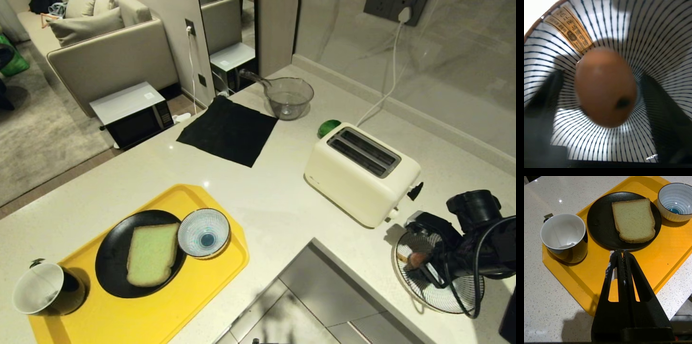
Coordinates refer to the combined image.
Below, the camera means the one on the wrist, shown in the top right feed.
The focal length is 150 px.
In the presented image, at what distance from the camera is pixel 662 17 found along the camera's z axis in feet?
0.360

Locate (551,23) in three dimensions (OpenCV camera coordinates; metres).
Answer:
(-0.039, -0.041, 0.097)

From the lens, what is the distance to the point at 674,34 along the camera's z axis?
118 mm

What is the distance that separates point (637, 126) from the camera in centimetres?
16.5

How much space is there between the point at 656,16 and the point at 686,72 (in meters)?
0.057

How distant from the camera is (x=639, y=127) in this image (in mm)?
165

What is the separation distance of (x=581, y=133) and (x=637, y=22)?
0.120 meters

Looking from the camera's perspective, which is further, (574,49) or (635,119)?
(635,119)

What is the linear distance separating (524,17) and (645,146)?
0.539 ft

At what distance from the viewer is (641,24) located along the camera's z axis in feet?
0.364

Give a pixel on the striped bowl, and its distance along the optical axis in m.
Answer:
(671, 46), 0.124 m

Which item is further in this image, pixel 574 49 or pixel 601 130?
pixel 601 130

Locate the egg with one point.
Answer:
(605, 86)

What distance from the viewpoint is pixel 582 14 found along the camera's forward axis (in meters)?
0.099

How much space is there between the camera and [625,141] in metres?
0.168

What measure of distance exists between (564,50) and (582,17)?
0.028 metres

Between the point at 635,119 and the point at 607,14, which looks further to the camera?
the point at 635,119

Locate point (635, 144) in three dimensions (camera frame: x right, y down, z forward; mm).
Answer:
(28, 65, 167)

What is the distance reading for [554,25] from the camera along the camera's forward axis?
98 millimetres

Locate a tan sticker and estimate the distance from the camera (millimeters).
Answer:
[572,31], 104 millimeters
